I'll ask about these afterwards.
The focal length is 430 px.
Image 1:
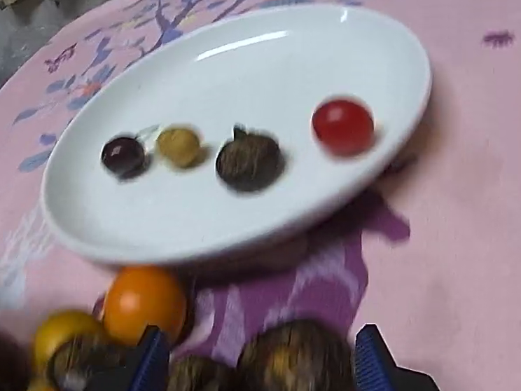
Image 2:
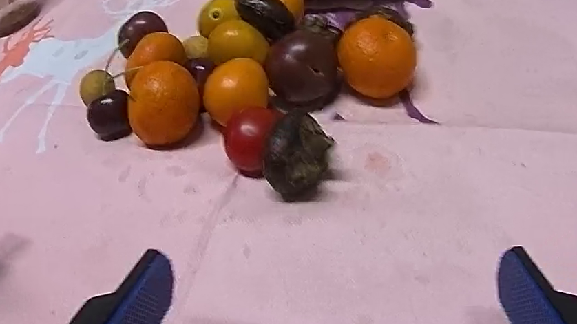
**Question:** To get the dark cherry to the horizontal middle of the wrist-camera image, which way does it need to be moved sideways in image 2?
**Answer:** Right.

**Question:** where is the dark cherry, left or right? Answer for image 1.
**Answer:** Left.

